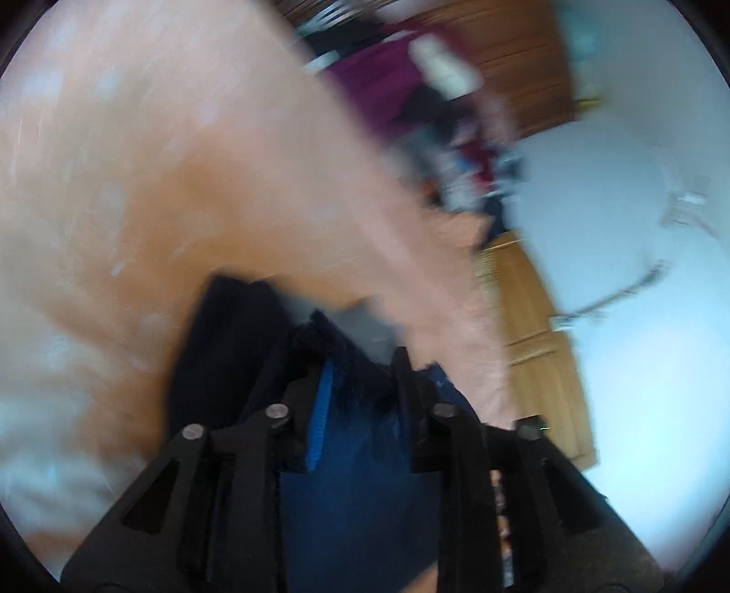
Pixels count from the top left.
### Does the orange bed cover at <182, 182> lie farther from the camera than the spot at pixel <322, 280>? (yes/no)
No.

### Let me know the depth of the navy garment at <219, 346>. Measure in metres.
I'd estimate 0.130 m.

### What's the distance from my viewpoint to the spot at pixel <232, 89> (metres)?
Around 0.221 m.

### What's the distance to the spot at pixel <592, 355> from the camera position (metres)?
The spot at pixel <592, 355> sits about 1.026 m away.

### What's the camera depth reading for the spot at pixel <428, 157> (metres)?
1.360 m.

